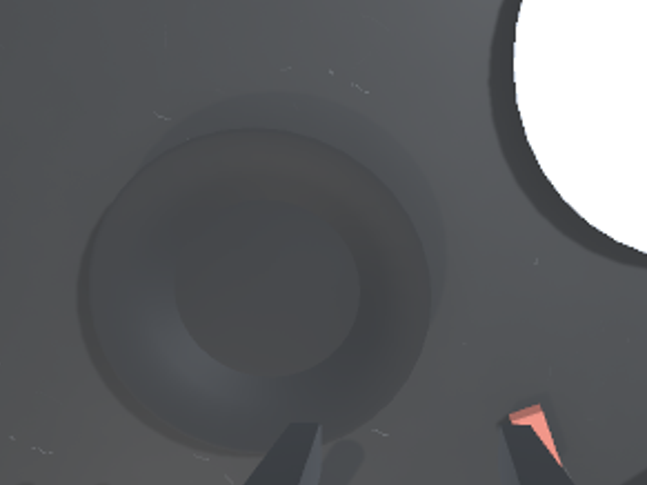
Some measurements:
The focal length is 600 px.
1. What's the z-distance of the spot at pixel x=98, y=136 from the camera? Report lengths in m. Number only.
0.354
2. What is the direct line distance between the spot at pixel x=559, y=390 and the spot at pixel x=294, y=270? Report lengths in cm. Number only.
17.7
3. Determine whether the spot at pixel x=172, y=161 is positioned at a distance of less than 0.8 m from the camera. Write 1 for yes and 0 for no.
1
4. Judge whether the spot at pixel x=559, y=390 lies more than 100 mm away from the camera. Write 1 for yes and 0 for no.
1
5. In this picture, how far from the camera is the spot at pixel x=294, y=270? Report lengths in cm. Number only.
35.4
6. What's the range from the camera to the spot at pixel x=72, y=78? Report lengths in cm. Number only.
34.8
